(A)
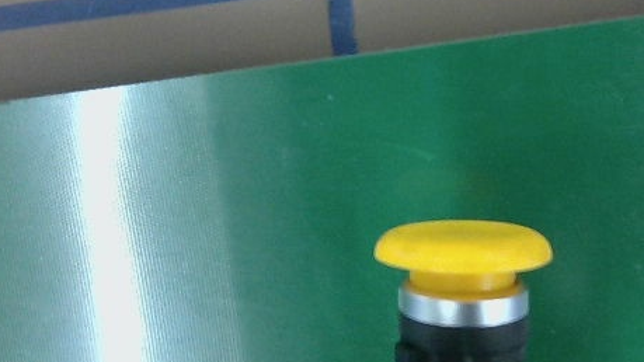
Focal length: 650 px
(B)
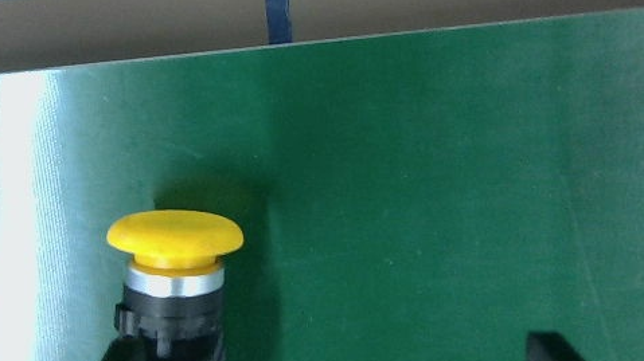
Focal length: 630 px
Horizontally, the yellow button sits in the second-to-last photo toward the right.
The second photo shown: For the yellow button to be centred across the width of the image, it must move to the right.
